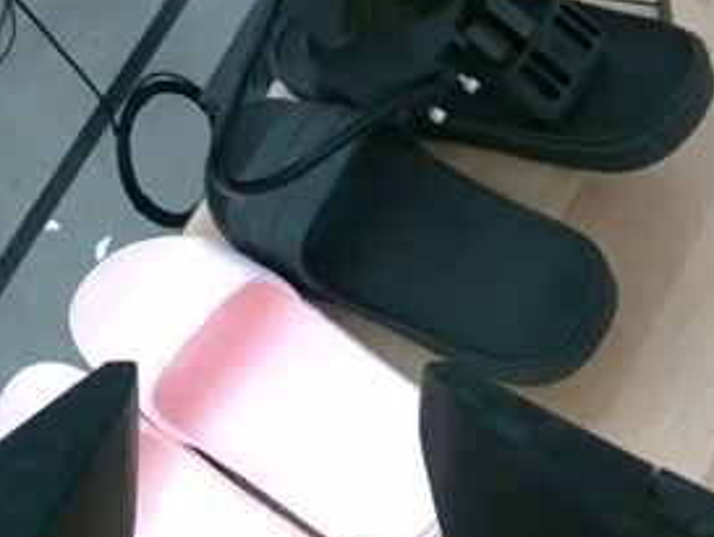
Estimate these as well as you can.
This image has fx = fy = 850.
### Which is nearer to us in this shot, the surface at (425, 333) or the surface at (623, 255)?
The closer one is the surface at (425, 333).

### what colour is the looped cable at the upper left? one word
black

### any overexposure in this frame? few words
yes, lower-middle area blown out

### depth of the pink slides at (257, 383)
Looks like 40.8 centimetres.

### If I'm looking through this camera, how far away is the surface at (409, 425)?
Depth: 37.7 centimetres.

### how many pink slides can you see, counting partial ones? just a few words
two pink slides

